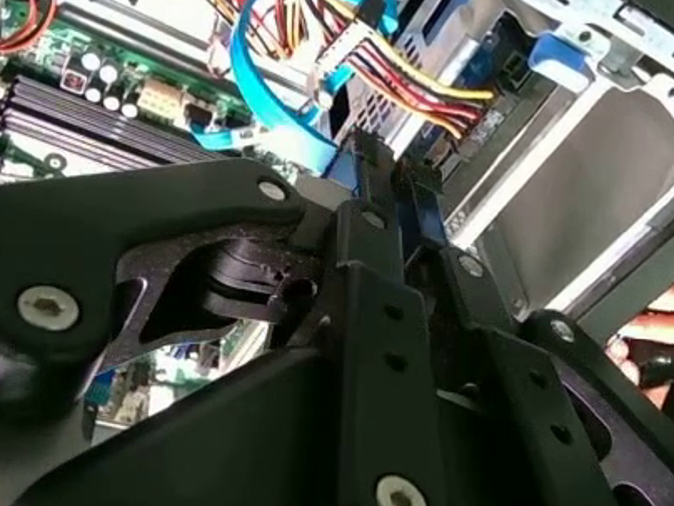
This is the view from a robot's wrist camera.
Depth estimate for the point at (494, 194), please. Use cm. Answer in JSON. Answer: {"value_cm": 21.9}
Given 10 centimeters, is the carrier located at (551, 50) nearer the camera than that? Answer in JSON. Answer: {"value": false}
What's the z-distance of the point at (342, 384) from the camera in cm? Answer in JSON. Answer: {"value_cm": 7.7}
